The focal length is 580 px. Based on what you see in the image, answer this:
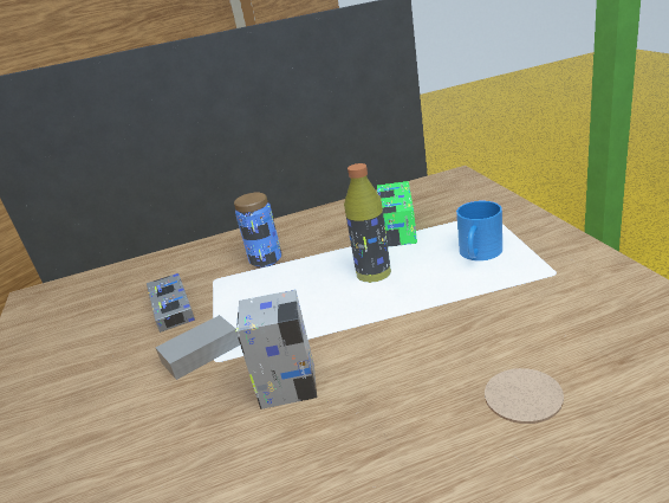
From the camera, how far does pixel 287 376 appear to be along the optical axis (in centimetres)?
72.6

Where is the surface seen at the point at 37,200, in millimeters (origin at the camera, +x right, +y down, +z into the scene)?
(-688, -117, 1371)

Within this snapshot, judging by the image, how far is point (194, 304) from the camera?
39.90 inches

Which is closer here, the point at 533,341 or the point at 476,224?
the point at 533,341

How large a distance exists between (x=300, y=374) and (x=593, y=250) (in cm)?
54.8

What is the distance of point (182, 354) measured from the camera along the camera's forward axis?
0.833 meters

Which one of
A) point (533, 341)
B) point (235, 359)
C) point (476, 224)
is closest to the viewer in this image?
point (533, 341)

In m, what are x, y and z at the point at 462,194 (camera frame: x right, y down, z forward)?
(0.276, -0.122, 1.231)

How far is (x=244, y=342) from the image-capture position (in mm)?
696

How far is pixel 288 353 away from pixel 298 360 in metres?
0.016

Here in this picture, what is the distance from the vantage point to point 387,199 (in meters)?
1.098

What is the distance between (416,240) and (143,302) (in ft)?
1.671

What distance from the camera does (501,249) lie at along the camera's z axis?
98.5 centimetres

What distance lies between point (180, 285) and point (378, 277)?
35.3 centimetres

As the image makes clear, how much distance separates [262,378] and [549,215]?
65.3cm

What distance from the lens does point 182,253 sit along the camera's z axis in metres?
1.205

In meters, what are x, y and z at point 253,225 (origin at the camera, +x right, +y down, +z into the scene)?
(-0.145, -0.046, 1.046)

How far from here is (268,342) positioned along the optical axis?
70.0 cm

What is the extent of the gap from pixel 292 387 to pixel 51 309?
59.2 centimetres

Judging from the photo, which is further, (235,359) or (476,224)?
(476,224)

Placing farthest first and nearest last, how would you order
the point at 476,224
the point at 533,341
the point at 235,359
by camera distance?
the point at 476,224 > the point at 235,359 > the point at 533,341

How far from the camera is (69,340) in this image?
0.981 metres
